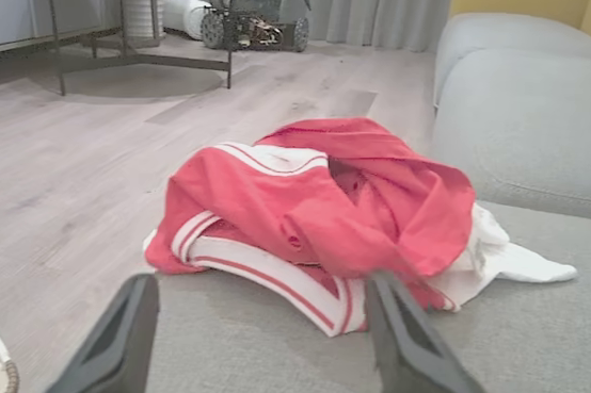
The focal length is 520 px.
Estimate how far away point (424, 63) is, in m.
3.221
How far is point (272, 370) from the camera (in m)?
0.300
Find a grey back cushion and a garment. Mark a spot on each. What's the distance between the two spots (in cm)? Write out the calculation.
Grey back cushion: at (577, 136), depth ≈ 75.0 cm
Garment: at (312, 208), depth ≈ 31.7 cm
Offset in the image plane ≈ 45.3 cm
Depth offset = 75.0 − 31.7 = 43.3 cm
Distance = √(offset in the image plane² + depth offset²) = √(45.3² + 43.3²) = 62.7 cm
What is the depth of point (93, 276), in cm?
102.6
